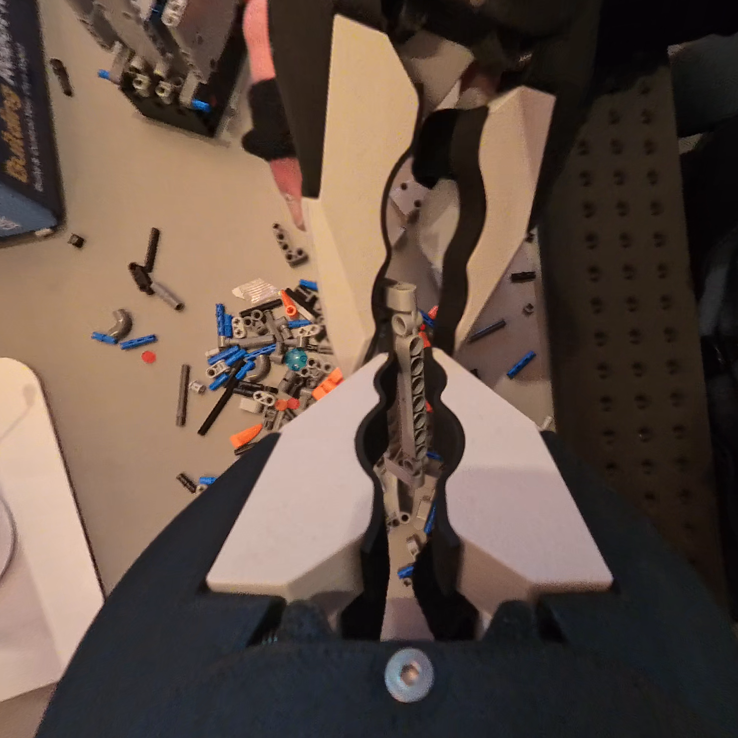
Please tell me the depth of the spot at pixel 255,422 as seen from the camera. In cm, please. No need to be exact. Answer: 30 centimetres, roughly.
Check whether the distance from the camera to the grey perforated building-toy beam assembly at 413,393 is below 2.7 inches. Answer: No.
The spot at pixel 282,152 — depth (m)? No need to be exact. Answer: About 0.13 metres.
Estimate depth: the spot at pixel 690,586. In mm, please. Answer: The camera is 55 millimetres from the spot at pixel 690,586.
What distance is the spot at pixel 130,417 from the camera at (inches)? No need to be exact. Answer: That's 12 inches.
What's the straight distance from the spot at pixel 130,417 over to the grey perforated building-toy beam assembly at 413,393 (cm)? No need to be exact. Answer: Straight line: 24 centimetres.
